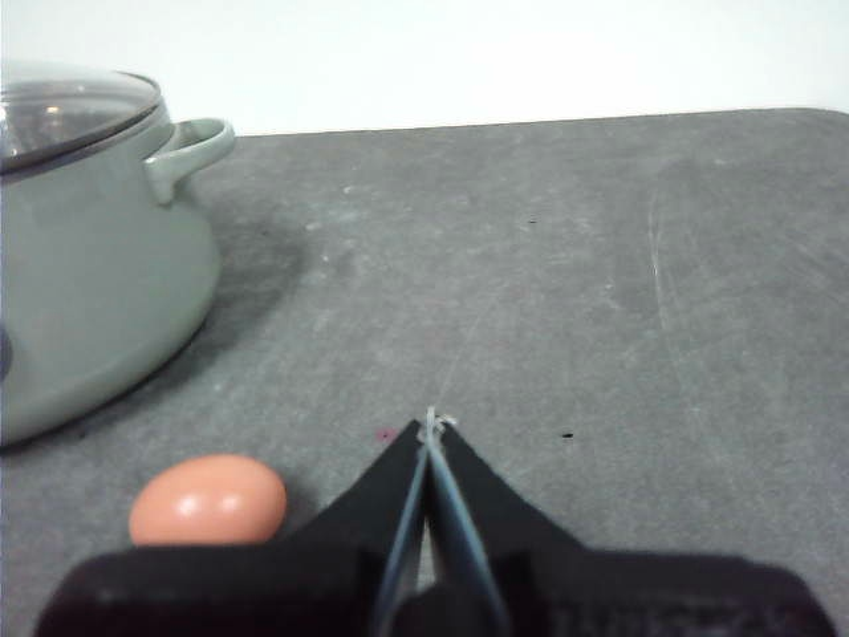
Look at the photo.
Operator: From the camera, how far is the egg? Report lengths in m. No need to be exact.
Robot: The camera is 0.23 meters from the egg.
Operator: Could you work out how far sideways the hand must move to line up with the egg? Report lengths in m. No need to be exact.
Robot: It's 0.09 meters left.
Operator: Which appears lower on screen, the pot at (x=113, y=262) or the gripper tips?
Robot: The gripper tips are lower in the camera image.
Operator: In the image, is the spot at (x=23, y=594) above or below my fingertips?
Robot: In the image, the spot at (x=23, y=594) is below the fingertips.
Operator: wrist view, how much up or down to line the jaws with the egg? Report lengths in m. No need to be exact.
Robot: 0.07 meters down relative to the gripper axis.
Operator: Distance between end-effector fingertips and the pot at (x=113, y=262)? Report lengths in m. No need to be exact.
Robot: The fingertips are 0.23 meters from the pot.
